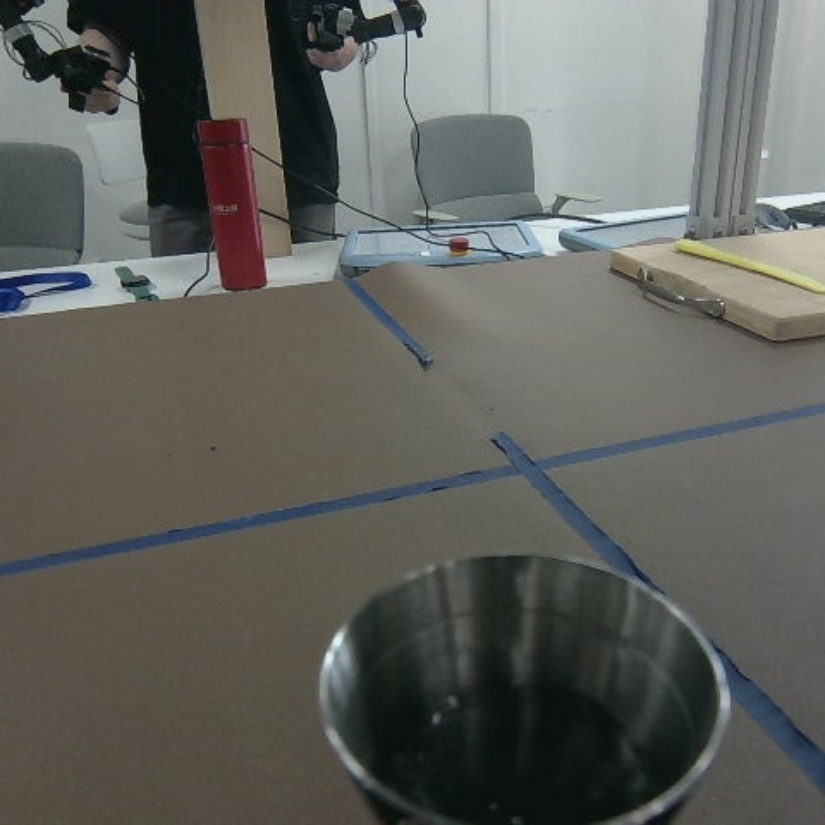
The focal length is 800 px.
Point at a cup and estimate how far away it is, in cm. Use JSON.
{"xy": [504, 688], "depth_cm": 20.4}
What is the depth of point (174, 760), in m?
0.235
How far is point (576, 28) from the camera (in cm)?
266.5
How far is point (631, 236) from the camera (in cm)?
122.6
